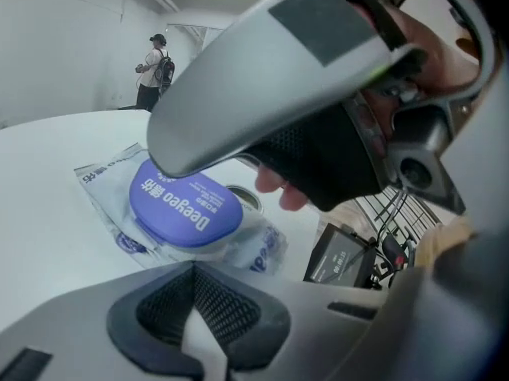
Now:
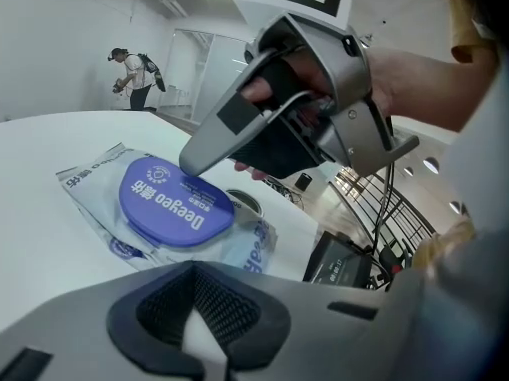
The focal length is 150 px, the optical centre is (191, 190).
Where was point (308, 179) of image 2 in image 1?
hidden
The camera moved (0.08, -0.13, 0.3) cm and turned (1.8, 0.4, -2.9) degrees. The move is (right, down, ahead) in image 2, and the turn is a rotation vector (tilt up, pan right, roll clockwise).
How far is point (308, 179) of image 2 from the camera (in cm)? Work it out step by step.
Same point in image 1: hidden, so can't triangulate
Estimated depth: about 208.0 cm
